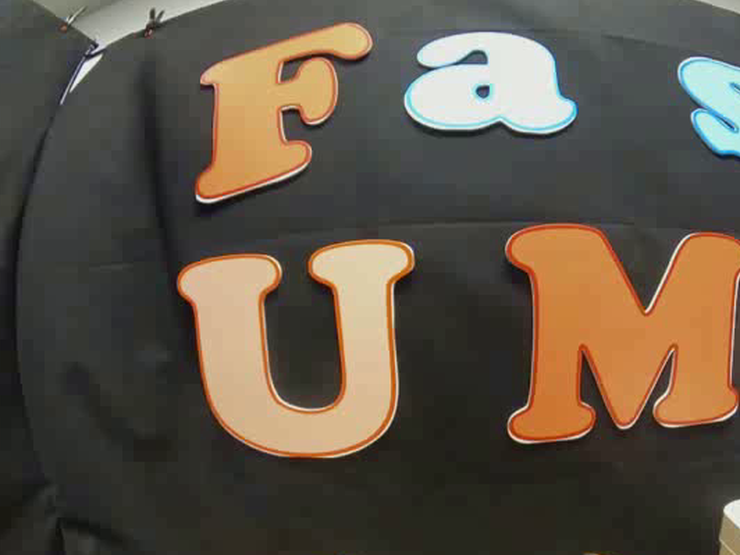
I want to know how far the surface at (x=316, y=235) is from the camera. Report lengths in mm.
about 541 millimetres
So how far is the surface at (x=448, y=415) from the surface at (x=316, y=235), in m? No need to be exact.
about 0.29 metres
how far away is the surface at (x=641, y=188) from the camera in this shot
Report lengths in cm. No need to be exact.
about 49 centimetres
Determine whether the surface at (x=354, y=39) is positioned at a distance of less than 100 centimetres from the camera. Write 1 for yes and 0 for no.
1
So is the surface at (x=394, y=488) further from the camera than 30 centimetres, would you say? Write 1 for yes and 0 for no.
1
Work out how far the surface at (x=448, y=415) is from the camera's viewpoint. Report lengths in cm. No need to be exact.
about 47 centimetres
